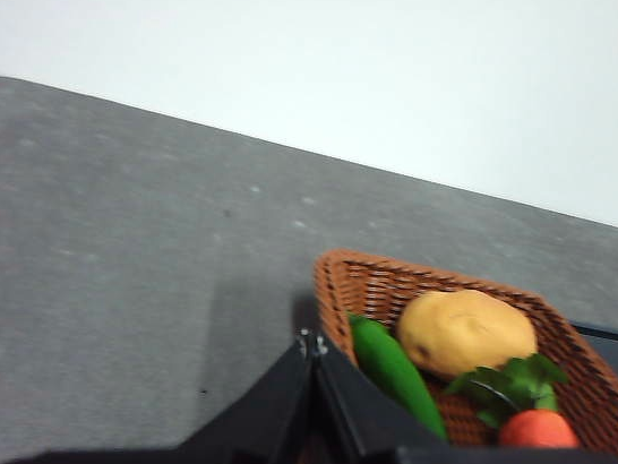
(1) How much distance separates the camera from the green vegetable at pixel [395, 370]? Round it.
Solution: Close to 30 centimetres.
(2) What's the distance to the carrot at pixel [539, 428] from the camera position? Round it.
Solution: Its depth is about 28 centimetres.
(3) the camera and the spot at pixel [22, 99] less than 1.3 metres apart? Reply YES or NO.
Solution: YES
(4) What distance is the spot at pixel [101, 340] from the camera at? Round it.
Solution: That's 31 centimetres.
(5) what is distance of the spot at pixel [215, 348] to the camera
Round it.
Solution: 34 centimetres from the camera.
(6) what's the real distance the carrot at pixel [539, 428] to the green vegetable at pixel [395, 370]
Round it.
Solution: approx 8 centimetres
